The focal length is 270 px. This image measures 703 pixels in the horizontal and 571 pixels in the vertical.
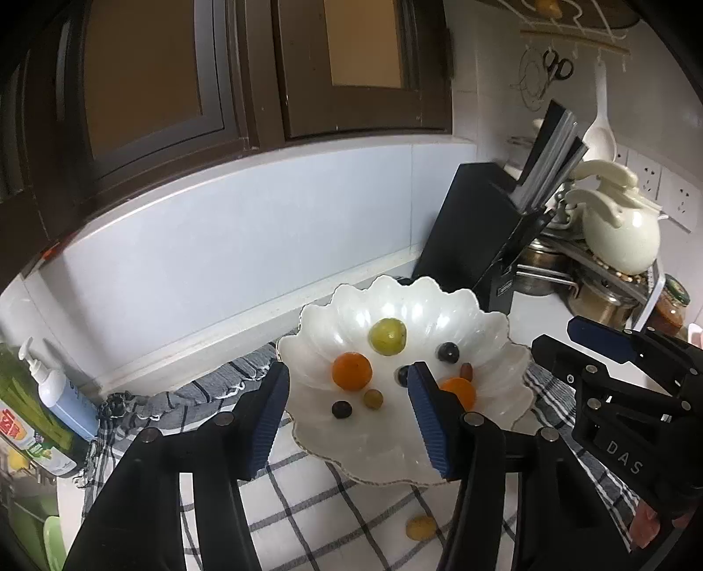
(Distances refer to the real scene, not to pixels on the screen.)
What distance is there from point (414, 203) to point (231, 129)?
331mm

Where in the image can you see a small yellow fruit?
(419, 527)

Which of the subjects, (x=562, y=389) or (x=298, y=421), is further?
(x=562, y=389)

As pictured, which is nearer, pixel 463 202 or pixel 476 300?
pixel 463 202

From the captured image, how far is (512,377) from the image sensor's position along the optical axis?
0.841 feet

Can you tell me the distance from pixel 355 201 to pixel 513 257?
0.759 feet

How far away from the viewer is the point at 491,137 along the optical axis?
1.417 ft

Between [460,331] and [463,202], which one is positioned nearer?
[463,202]

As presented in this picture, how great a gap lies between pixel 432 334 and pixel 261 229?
0.879 ft

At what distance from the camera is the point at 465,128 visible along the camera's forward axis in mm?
439

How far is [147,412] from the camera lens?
0.27 meters

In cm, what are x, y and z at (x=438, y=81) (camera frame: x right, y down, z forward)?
(17.8, -43.1, 38.3)

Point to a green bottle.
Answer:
(26,421)

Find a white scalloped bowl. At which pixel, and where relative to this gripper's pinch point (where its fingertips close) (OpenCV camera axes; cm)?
(395, 454), offset (4.9, 12.7, 11.3)

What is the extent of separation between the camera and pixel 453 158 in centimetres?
42.2

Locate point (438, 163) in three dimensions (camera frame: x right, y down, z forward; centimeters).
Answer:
(15.7, -23.6, 41.1)

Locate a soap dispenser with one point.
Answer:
(57, 395)

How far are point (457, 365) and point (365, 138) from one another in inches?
14.21

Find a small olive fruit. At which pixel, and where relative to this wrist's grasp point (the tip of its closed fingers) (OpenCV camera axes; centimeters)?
(374, 399), offset (2.9, 7.7, 15.5)

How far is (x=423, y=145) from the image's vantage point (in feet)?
1.23

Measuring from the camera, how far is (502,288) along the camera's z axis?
13.70 inches

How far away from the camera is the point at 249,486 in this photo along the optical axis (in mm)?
225

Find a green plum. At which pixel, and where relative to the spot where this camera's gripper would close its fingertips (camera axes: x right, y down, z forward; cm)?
(387, 336), offset (4.8, 1.2, 20.1)
